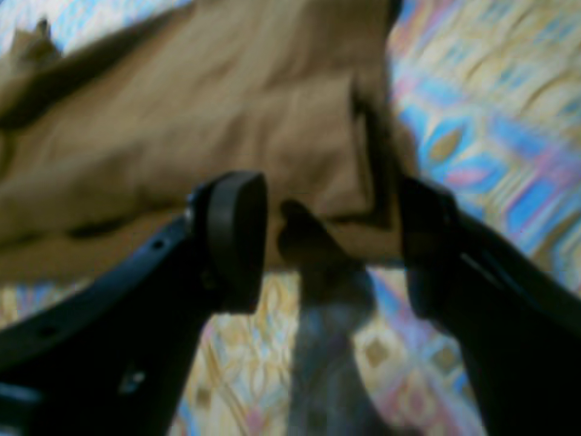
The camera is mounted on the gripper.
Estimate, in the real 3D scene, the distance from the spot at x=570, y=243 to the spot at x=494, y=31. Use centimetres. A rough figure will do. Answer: 10
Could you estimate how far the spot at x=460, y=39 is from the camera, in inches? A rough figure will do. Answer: 6
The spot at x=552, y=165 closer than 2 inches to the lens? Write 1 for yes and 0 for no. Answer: 0
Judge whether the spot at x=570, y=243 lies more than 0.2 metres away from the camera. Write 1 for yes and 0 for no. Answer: 0
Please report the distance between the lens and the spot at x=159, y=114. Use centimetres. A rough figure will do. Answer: 23
